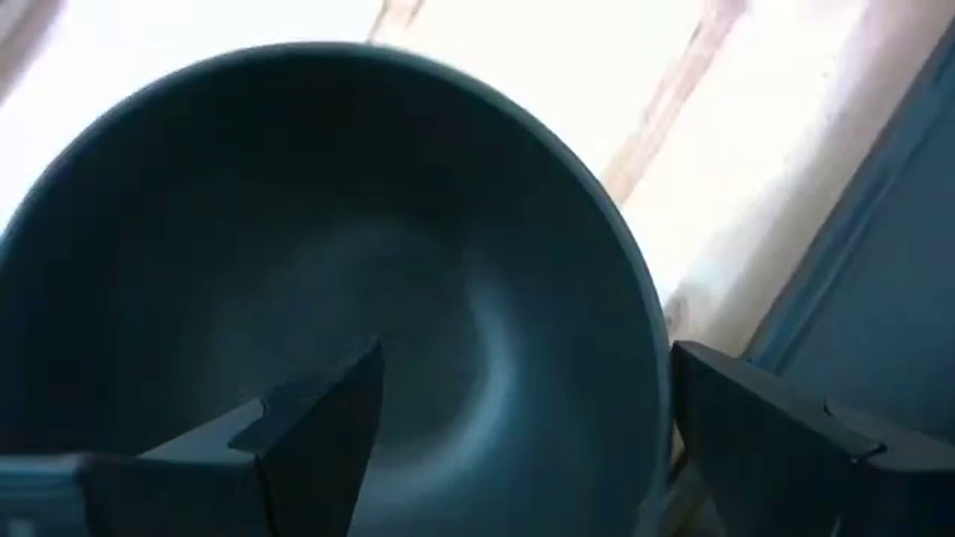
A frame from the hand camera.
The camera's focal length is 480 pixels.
gripper advance needed to reach the dark bowl @ column 317, row 200 (inches): 2
tool-frame up/down offset to the dark bowl @ column 317, row 200 (inches): 1 up
the dark bowl @ column 317, row 200 left-right relation to gripper: left
